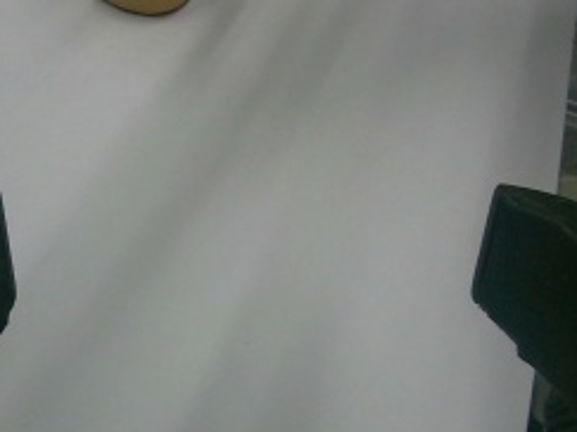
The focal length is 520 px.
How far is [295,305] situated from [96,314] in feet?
0.278

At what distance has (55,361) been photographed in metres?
0.190

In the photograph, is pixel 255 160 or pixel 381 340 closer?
pixel 381 340

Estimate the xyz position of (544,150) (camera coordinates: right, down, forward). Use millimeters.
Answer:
(136, -35, 303)

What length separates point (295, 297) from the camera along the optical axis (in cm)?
22.6

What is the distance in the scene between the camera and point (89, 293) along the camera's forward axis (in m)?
0.209

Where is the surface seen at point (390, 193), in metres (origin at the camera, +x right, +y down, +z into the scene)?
(0.049, -0.011, 0.268)

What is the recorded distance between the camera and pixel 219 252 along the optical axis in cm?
23.1

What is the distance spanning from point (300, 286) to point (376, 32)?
0.188 meters

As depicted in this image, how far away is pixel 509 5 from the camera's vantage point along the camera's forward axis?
37.6 centimetres

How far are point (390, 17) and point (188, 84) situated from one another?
0.146 meters

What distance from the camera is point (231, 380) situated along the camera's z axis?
0.201 metres

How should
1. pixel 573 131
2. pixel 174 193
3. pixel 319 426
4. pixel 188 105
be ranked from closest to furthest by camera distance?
pixel 319 426
pixel 174 193
pixel 188 105
pixel 573 131

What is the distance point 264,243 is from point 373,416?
8.5 centimetres

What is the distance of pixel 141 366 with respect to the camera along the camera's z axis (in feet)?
0.644

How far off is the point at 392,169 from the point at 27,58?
0.212m

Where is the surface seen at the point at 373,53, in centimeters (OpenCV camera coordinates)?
(5.0, -9.8, 32.6)

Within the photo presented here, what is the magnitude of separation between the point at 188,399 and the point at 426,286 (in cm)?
11.6

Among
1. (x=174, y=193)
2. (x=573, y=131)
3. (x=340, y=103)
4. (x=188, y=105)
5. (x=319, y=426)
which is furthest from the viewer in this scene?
(x=573, y=131)

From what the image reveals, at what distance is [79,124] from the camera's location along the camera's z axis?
0.257 meters

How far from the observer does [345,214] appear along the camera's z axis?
0.255 metres

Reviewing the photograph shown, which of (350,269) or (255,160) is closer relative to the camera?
(350,269)
